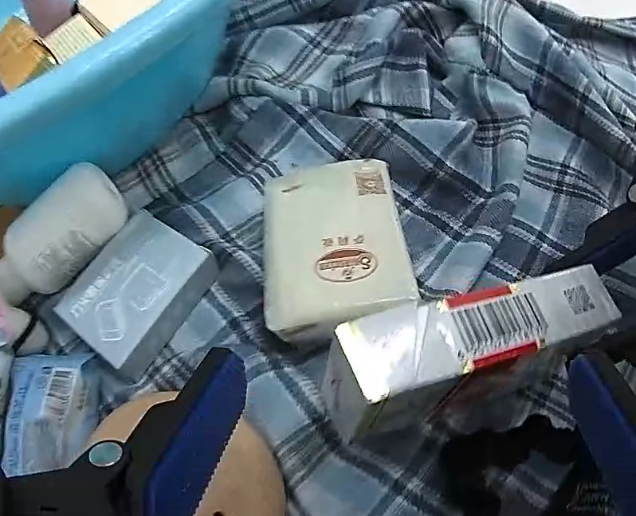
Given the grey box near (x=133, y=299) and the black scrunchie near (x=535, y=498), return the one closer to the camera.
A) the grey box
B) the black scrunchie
B
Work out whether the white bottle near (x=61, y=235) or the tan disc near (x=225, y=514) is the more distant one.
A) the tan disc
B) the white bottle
B
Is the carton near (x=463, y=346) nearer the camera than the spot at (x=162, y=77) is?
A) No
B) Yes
B
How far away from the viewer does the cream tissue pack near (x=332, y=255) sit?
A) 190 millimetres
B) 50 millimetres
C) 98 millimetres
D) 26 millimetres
A
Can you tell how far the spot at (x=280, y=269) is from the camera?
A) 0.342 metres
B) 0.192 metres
B
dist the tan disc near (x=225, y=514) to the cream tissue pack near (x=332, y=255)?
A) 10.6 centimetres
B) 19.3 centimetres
A
